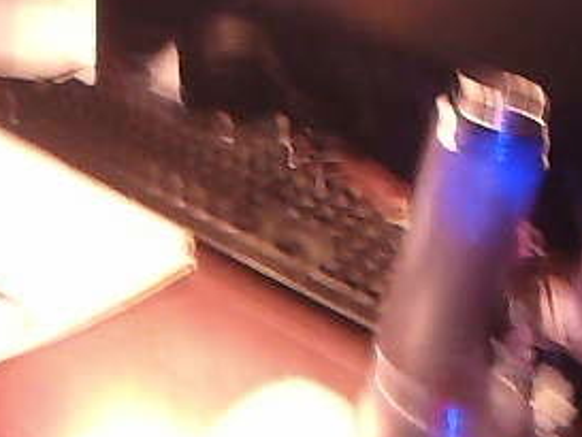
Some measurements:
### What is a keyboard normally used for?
Typing on a computer.

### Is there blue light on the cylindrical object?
Yes, blue light shows on it.

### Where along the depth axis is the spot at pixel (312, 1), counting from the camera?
around 99.6 centimetres

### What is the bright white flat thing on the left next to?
It is next to the keyboard.

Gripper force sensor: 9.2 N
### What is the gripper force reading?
9.2 N

